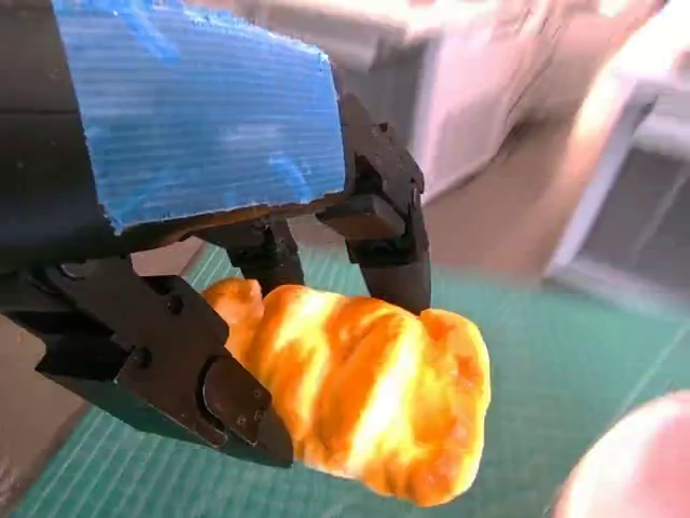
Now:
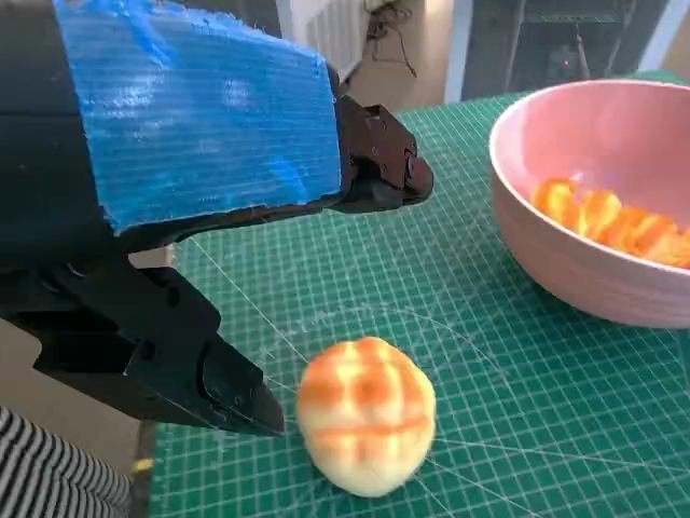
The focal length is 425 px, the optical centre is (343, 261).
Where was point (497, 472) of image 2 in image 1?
out of view
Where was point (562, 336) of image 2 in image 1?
out of view
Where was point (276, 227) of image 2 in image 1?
hidden
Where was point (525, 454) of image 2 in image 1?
out of view
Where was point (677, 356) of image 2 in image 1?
out of view
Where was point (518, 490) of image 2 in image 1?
out of view
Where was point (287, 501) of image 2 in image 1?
out of view
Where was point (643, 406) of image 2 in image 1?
out of view
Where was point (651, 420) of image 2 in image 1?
out of view
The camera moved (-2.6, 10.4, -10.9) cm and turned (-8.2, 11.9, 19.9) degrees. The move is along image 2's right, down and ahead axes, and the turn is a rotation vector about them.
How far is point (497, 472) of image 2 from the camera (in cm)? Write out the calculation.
Same point in image 1: out of view, so can't triangulate
Depth by eye ≈ 21.8 cm
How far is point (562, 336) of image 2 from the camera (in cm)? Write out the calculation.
Same point in image 1: out of view, so can't triangulate
Depth by eye ≈ 27.0 cm
